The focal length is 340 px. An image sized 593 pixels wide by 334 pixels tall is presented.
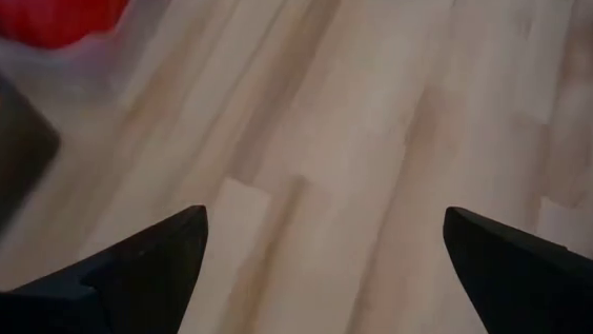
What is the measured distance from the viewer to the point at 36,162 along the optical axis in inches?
9.67

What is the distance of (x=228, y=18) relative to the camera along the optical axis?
1.041 ft

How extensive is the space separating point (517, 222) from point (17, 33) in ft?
1.33

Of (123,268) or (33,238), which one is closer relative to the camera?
(123,268)

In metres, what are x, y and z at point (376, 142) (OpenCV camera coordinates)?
(0.072, -0.022, 0.303)

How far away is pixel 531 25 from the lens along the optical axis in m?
0.37

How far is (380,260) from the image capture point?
274 mm

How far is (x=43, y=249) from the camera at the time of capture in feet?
0.80

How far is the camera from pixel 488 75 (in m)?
0.34

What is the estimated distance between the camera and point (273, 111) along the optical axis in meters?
0.30

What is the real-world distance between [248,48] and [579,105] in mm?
344

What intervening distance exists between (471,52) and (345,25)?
5.31 inches

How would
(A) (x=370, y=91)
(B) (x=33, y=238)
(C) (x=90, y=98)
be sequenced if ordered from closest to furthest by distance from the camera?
(B) (x=33, y=238), (C) (x=90, y=98), (A) (x=370, y=91)

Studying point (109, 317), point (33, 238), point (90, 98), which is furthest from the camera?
point (90, 98)

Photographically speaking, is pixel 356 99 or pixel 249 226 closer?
pixel 249 226

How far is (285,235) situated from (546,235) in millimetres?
236

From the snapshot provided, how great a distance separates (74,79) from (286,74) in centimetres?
17.7

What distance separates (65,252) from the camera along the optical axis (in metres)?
0.24

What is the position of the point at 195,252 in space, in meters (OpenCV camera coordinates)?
(-0.029, 0.024, 0.096)

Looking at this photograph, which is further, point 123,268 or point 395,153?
point 395,153

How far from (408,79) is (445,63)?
0.153 ft

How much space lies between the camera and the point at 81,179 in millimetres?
260

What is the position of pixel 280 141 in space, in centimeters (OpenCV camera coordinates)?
(-1.4, -2.1, 29.0)
